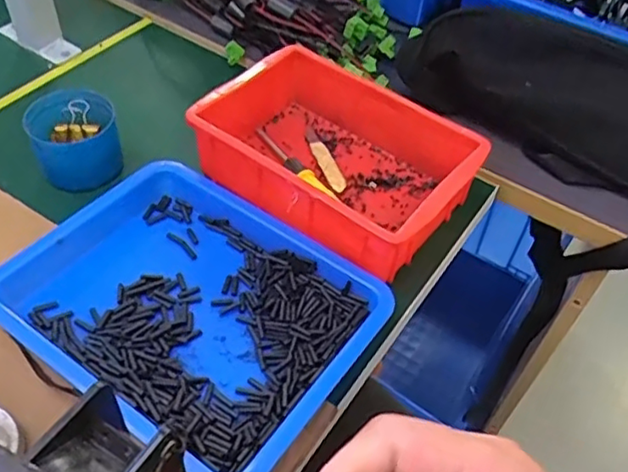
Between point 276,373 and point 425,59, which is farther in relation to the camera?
point 425,59

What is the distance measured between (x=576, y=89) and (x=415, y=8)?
0.672 ft

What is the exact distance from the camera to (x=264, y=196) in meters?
0.47

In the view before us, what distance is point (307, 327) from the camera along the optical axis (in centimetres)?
41.3

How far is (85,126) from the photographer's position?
1.620ft

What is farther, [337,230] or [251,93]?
[251,93]

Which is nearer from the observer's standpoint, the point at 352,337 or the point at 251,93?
the point at 352,337

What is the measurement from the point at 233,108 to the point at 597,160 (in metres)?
0.30

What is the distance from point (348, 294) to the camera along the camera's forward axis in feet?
1.40

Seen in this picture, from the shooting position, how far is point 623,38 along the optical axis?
0.54 meters

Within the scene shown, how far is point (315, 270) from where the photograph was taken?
1.429ft

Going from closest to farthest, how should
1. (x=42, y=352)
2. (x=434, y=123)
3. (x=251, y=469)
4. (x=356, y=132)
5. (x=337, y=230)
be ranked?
(x=251, y=469) < (x=42, y=352) < (x=337, y=230) < (x=434, y=123) < (x=356, y=132)

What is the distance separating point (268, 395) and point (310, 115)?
0.28 meters

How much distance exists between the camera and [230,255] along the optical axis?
456 mm

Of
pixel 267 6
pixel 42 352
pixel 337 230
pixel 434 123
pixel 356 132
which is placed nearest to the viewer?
pixel 42 352

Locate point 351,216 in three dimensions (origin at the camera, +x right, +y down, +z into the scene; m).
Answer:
(0.025, -0.013, 0.415)

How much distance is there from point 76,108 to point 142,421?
270mm

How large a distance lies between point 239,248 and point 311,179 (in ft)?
0.27

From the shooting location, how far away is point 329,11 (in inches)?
24.71

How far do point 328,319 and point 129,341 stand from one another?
0.418ft

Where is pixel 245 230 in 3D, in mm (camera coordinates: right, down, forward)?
(-50, -4, 461)

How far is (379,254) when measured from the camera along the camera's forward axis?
1.391 ft

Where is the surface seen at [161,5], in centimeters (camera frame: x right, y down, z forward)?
(-16.4, -24.9, 68.0)
